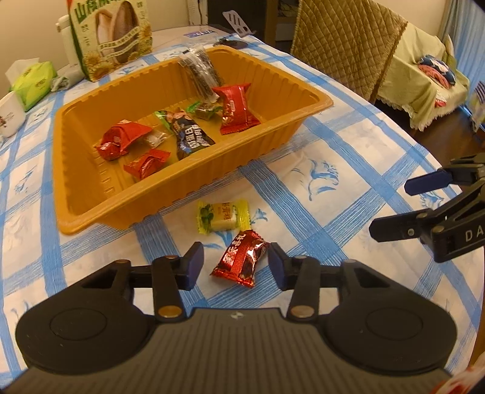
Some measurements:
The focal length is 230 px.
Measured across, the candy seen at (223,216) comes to 2.4 centimetres.
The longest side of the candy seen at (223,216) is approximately 4.6 centimetres.
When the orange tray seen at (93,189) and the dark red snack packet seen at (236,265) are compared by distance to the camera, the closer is the dark red snack packet.
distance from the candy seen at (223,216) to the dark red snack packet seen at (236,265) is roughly 4.6 centimetres
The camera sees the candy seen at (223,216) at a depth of 19.1 centimetres.
